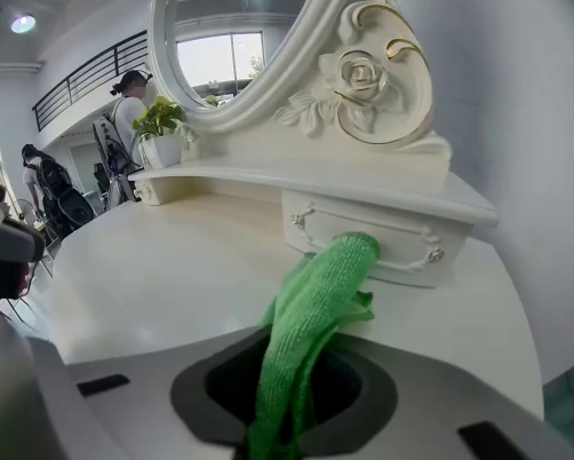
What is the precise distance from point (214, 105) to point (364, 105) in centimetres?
36.1

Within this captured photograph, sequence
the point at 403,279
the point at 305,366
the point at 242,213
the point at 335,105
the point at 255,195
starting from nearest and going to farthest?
the point at 305,366
the point at 403,279
the point at 335,105
the point at 242,213
the point at 255,195

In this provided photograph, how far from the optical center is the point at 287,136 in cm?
25.4

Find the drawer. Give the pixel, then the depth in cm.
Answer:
[403,244], 11.9 cm

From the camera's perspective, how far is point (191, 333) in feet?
0.376

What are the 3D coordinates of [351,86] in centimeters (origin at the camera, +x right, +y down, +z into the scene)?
(7.2, -16.4, 15.9)

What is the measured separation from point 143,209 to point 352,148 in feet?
1.654

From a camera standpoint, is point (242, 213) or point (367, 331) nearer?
point (367, 331)

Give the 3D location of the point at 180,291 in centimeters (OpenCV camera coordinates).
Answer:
(-11.0, 6.1, 15.3)

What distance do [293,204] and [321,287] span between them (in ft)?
0.362

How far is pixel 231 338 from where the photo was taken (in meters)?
0.078

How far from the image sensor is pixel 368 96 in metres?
0.161

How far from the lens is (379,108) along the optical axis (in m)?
0.169

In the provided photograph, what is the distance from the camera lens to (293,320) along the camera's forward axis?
67 millimetres

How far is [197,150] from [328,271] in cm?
45.1

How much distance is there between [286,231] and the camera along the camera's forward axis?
197mm

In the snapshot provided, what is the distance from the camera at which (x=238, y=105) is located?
0.826 ft

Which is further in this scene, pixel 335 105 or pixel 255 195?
pixel 255 195
